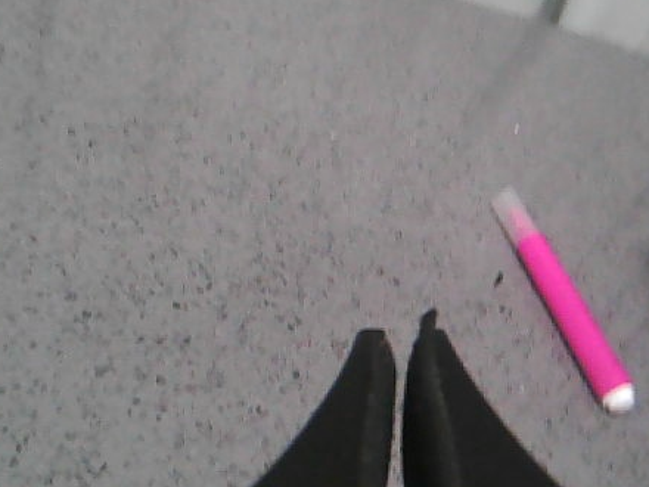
Am I right that the pen is wider than 3 centimeters? Write 1 for yes and 0 for no. Answer: 0
Depth estimate for the pen, please. Tell me briefly. Answer: Depth: 34.0 centimeters.
